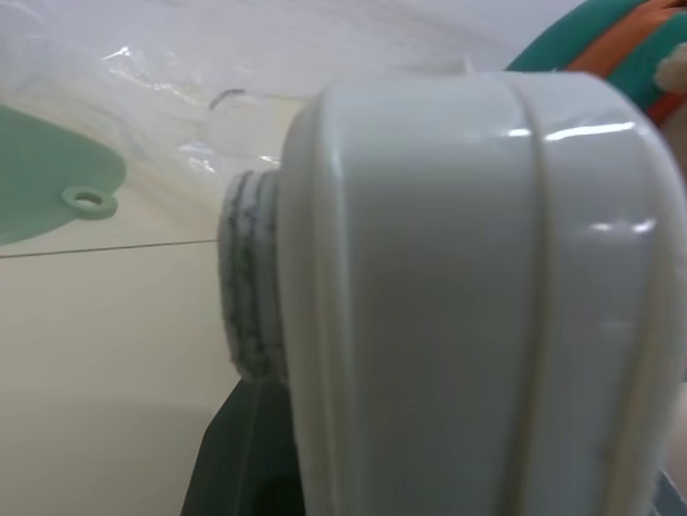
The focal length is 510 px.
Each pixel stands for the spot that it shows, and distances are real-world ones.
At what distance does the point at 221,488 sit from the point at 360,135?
0.044 m

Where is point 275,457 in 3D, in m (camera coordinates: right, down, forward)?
(-0.008, 0.024, 0.060)

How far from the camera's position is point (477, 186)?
55 mm

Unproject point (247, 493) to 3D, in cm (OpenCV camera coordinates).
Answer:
(-1.1, 2.7, 5.7)

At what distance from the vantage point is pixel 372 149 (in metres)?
0.057

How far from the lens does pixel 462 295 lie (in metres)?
0.054

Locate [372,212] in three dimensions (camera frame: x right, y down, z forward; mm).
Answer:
(3, -5, 55)

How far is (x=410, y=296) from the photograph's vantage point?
0.054 m

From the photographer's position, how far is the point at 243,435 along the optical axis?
0.063 meters

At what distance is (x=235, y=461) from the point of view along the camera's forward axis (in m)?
0.060

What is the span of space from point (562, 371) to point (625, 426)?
10 millimetres

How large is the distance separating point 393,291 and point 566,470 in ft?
0.093

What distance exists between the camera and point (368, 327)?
0.054 m

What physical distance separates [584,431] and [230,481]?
0.041m

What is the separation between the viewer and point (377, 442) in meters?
0.055

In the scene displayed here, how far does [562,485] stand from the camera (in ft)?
0.185
